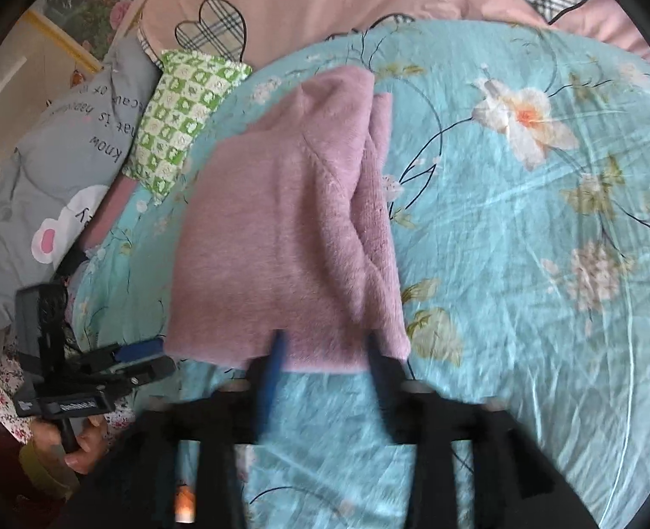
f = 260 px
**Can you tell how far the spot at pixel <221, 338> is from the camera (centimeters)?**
Around 18.5 centimeters.

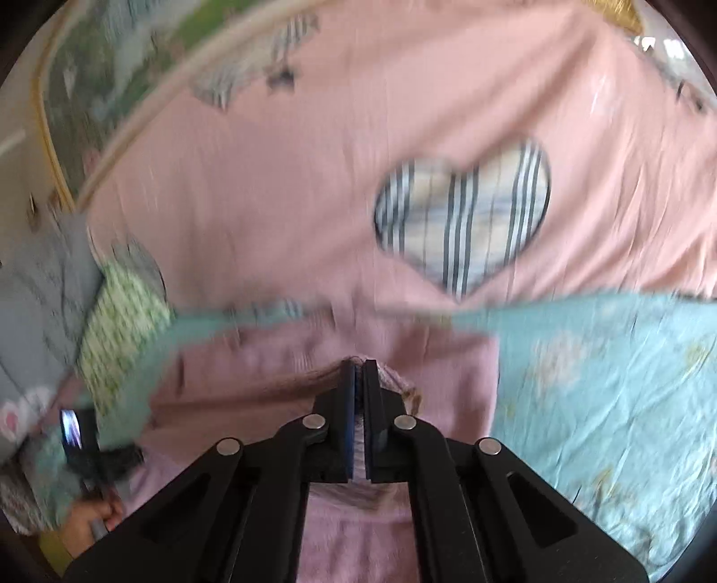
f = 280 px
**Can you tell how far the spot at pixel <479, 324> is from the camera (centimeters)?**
Around 27.5 centimeters.

